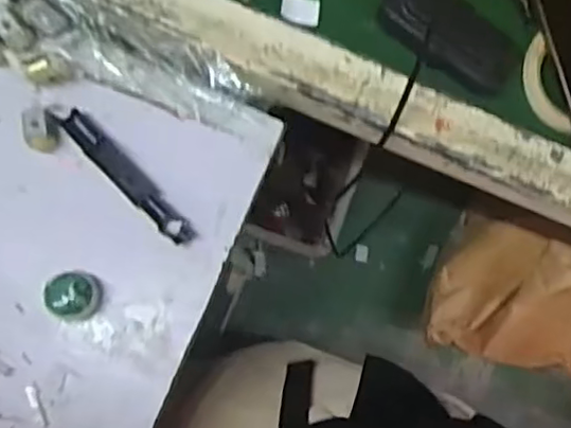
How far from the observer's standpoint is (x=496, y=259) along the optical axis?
1.002 m

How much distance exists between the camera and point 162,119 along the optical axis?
20.84 inches

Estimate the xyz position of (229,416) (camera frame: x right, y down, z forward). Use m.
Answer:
(-0.046, 0.177, 0.572)

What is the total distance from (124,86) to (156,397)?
23.0 centimetres

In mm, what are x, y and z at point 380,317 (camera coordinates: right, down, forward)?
(172, 186, 1153)

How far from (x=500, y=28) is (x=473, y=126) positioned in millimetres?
91

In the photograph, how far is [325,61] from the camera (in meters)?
0.521

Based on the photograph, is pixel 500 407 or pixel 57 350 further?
pixel 500 407

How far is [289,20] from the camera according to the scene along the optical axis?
53.2cm

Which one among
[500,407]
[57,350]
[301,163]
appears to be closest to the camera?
[57,350]

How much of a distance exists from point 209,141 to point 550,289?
0.576 meters

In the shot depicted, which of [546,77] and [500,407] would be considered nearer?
[546,77]

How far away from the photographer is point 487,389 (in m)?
1.167

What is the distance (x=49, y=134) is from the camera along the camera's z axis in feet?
1.705

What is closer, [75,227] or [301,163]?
[75,227]

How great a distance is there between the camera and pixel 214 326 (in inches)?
42.61

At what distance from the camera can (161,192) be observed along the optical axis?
0.524 meters

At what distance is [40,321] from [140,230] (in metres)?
0.095

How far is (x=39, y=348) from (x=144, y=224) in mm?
113

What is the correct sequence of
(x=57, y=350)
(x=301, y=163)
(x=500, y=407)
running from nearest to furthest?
(x=57, y=350) < (x=301, y=163) < (x=500, y=407)

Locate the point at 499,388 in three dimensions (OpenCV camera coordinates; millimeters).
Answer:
(406, 331, 1169)

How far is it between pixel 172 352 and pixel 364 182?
0.565 metres

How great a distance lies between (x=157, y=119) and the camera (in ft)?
1.738
